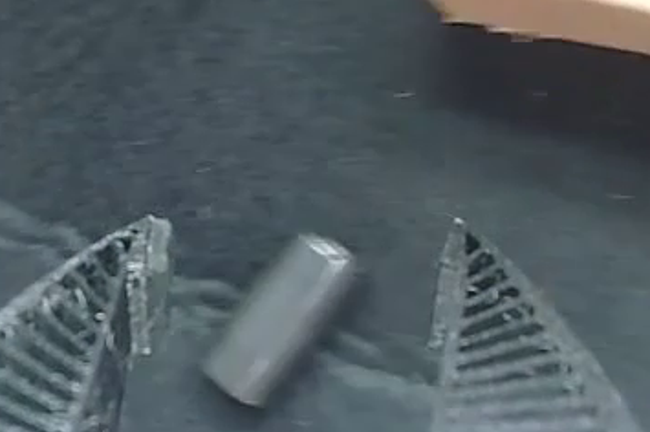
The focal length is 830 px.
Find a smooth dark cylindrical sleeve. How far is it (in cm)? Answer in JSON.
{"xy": [282, 319], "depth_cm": 17.8}
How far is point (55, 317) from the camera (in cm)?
10.8
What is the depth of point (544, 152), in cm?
17.1
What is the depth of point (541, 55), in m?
0.17
